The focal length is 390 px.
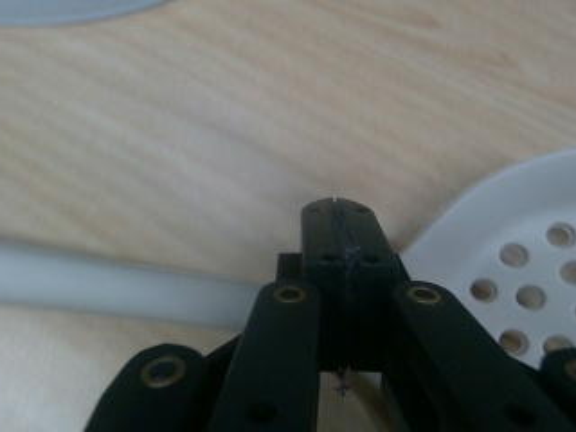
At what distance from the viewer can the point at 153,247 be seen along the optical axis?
0.118 m

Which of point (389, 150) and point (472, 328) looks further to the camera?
point (389, 150)

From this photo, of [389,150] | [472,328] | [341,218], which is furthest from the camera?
[389,150]

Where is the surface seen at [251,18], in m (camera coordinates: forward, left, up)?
(0.155, 0.015, 0.078)

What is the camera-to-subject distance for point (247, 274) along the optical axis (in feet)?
0.389

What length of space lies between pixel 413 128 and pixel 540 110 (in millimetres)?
59

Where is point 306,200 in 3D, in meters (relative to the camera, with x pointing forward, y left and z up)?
(0.130, -0.006, 0.005)

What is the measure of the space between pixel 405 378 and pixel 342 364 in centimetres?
1.5

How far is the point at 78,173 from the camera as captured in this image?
12.3 cm

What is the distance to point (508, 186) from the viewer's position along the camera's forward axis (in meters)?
0.108

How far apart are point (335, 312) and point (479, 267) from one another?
0.181ft

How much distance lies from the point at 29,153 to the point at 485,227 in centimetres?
14.1

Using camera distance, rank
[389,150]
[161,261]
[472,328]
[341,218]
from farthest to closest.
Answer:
[389,150]
[161,261]
[341,218]
[472,328]

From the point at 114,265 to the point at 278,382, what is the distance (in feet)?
0.259

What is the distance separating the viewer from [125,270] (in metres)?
0.114

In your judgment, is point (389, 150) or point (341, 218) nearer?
point (341, 218)

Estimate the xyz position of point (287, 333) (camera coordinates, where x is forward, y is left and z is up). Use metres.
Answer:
(0.063, 0.000, -0.019)

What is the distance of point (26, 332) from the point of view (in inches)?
4.14

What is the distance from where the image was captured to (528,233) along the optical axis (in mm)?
113

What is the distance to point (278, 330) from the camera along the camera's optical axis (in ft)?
0.211

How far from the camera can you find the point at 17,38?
0.454ft

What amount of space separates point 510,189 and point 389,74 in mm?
70
